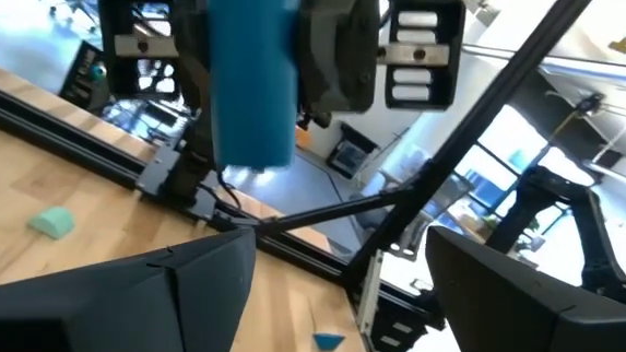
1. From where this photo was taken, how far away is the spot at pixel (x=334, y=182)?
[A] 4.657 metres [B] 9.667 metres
A
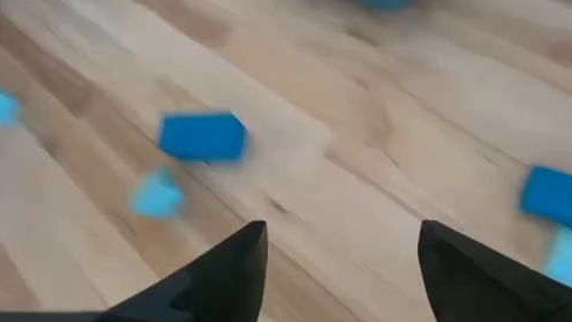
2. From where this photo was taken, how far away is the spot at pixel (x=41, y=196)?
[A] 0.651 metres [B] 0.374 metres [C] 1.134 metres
B
